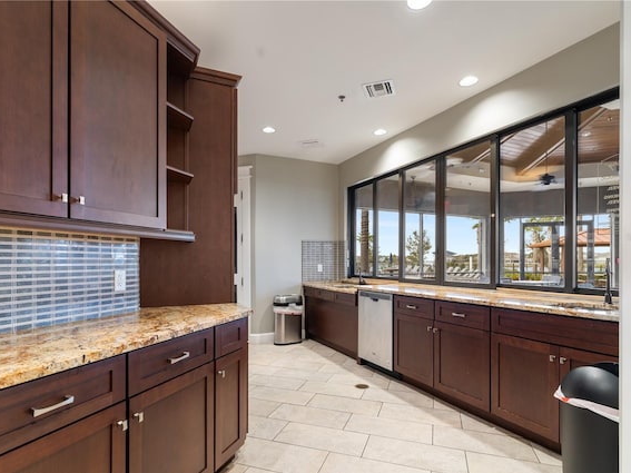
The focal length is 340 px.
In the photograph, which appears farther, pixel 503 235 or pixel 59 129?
pixel 503 235

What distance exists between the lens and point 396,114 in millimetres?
3642

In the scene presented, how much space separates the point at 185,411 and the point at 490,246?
9.40 ft

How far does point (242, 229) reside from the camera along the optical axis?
5028 millimetres

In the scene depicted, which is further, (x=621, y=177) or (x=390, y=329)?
(x=390, y=329)

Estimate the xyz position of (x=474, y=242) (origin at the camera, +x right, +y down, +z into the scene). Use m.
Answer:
(1.60, 0.06, 3.48)

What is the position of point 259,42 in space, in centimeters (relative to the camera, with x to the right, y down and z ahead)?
(-39, -136, 240)

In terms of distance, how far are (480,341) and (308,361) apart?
2.13 metres

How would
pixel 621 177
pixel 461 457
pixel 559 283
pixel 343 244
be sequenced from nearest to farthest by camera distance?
pixel 621 177, pixel 461 457, pixel 559 283, pixel 343 244

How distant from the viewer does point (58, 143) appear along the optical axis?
1.33m

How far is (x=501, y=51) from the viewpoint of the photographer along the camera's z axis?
8.22ft

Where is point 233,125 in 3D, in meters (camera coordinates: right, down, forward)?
(-0.59, -0.79, 2.44)

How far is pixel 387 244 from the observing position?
4840mm

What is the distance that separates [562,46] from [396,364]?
9.64 ft

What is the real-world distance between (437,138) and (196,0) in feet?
8.59

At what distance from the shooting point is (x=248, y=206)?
5.00 meters

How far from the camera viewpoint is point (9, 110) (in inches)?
46.4

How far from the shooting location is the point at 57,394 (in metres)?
1.04

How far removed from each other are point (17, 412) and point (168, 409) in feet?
2.14

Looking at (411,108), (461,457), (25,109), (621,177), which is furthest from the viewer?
(411,108)

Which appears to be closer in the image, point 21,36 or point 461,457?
point 21,36

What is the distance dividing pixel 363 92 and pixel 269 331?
11.4 feet

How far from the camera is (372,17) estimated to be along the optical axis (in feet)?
7.09
